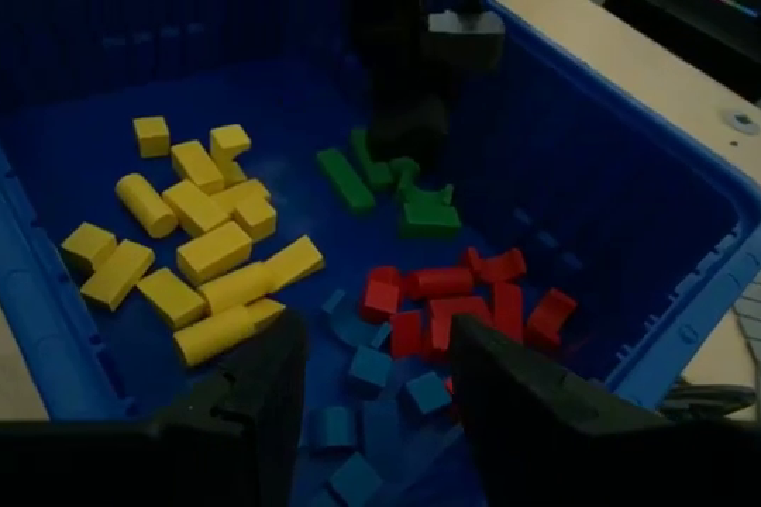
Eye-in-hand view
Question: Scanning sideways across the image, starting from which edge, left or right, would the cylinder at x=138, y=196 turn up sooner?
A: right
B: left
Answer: B

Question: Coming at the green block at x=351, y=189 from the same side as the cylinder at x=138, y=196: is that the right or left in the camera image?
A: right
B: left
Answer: B

